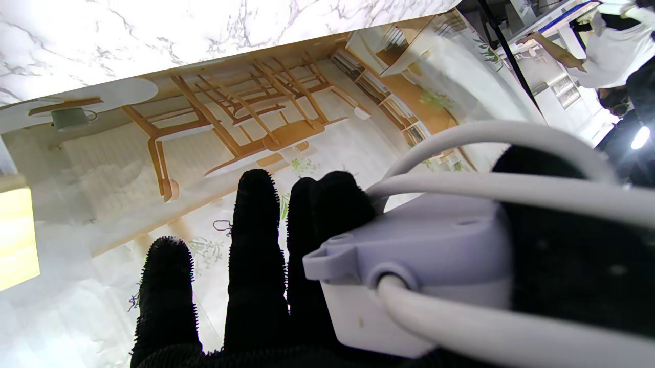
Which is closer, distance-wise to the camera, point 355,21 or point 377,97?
point 355,21

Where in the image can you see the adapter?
(410, 266)

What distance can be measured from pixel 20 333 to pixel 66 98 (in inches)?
17.96

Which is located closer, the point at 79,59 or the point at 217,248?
the point at 79,59

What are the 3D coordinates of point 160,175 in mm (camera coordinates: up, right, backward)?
(24, -321, -560)

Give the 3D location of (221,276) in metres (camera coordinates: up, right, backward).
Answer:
(-0.165, -0.183, -0.516)

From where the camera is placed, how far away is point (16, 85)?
28.2 centimetres

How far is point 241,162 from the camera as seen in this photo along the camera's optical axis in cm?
62.8

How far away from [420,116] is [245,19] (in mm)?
681

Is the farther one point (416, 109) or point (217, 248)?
point (416, 109)

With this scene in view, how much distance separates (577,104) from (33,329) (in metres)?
3.40

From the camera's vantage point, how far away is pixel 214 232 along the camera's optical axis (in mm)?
544

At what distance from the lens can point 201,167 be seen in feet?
1.95

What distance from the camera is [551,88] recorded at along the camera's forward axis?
7.595 feet

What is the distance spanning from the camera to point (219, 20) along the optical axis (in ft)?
1.15

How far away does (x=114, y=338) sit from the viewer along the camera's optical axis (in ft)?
1.44

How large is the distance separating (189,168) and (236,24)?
0.32 m

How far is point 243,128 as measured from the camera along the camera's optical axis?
2.220ft
